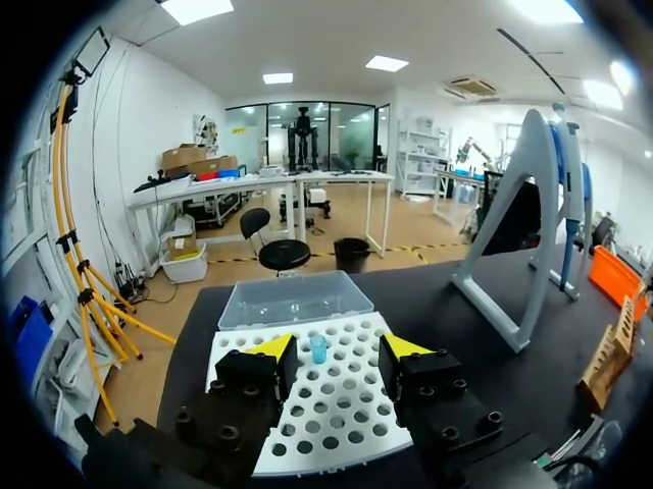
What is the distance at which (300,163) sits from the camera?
2750 mm

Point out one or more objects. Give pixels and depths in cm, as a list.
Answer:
- tip box [327,418]: 8.8 cm

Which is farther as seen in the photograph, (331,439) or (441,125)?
(441,125)

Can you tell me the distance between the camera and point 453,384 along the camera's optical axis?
6.2 cm

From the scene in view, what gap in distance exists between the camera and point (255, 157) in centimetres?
490.0

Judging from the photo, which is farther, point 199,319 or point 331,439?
point 199,319

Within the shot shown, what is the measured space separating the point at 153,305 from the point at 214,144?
3.828 m

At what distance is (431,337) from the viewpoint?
0.708 ft

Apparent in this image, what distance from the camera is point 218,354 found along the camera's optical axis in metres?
0.119

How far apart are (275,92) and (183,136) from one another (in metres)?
2.859

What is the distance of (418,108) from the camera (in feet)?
11.958

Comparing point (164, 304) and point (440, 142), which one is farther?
point (440, 142)

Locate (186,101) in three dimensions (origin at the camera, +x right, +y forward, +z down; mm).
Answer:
(-2440, 2171, -2492)

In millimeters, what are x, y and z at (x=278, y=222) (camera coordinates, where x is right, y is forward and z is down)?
(-782, 2780, -430)

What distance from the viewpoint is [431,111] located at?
3.682m

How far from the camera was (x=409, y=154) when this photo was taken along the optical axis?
396.4 centimetres

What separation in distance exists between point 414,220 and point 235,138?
4.736 metres

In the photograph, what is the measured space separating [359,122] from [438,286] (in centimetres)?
584.6
